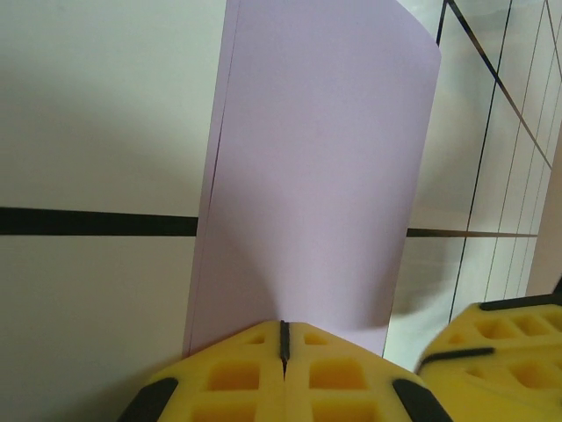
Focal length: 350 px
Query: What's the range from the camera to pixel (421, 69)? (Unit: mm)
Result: Somewhere near 136 mm.
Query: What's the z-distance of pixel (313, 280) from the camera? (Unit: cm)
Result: Estimated at 10.6 cm.
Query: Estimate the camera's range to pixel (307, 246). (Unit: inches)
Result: I'd say 4.0 in.
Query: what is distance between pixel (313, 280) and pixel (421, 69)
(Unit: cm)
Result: Close to 9.5 cm.
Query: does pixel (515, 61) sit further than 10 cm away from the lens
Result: yes
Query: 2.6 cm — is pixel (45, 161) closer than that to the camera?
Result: no
